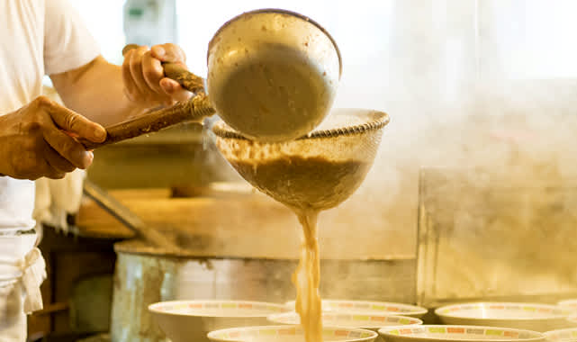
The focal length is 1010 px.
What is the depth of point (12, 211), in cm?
139.4
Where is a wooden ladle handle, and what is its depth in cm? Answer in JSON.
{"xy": [161, 114], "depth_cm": 116.0}
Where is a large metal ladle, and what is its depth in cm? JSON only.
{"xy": [255, 79], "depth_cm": 101.3}
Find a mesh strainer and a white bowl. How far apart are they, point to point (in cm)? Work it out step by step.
Mesh strainer: at (310, 159), depth ≈ 120.8 cm
White bowl: at (350, 320), depth ≈ 143.7 cm
Difference across the image ≈ 23.6 cm
Depth difference = 143.7 - 120.8 = 22.9 cm
Straight-line distance = √(difference across the image² + depth difference²) = √(23.6² + 22.9²) = 32.9 cm
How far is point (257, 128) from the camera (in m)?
1.053
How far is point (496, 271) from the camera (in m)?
1.556
